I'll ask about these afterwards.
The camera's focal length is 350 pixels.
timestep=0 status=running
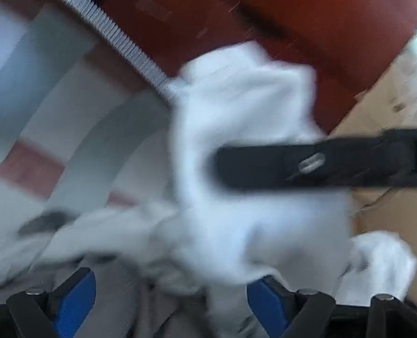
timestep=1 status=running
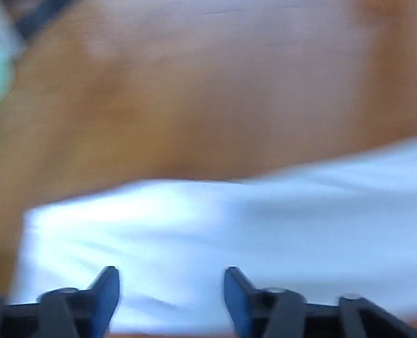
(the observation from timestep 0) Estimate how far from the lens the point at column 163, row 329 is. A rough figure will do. 25cm
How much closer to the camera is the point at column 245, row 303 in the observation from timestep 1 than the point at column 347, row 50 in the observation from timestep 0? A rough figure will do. 31cm
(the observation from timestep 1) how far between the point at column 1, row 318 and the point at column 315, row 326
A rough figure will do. 9cm
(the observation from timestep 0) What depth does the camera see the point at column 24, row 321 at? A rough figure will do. 7cm
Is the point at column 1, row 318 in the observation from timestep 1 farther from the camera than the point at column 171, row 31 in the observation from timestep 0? no
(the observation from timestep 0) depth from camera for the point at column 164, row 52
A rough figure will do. 40cm
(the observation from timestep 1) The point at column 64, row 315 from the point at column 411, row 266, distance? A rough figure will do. 22cm
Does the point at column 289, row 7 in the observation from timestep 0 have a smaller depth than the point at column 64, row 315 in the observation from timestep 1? no
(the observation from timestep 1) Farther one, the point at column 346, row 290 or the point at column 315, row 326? the point at column 346, row 290
